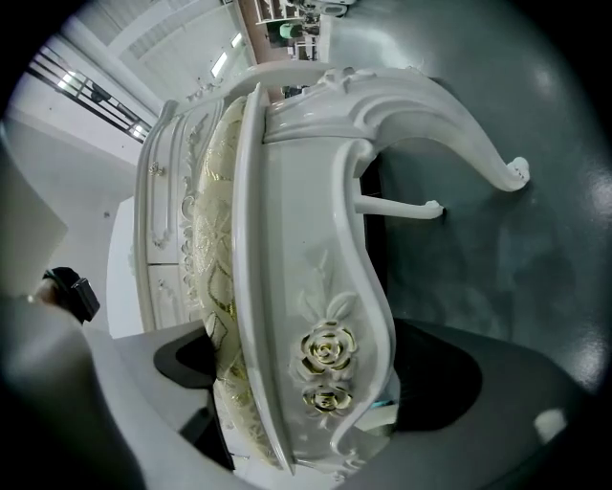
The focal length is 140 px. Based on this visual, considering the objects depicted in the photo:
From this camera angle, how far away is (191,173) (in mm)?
210

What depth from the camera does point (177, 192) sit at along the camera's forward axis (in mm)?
217

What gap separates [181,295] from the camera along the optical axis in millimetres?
220

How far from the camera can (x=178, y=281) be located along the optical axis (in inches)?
8.77

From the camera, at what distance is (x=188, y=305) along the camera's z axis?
0.710 feet

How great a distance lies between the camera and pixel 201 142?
20.3 cm

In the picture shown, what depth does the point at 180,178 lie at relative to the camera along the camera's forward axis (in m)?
0.21
